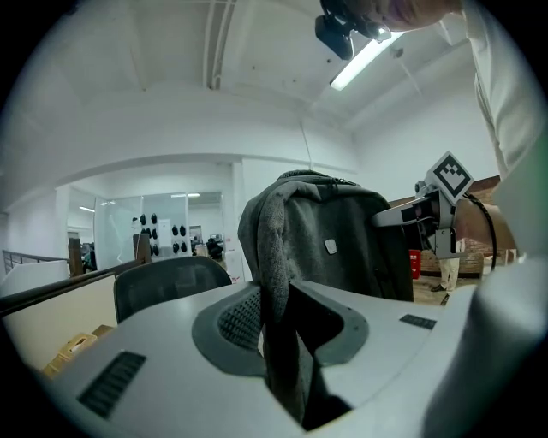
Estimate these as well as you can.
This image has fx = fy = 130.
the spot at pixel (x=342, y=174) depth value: 2.20 metres.
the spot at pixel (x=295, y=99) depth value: 1.77 metres.
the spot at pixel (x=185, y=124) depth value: 1.23 metres.
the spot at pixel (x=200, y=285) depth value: 0.31 metres.
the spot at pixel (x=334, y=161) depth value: 2.09 metres.
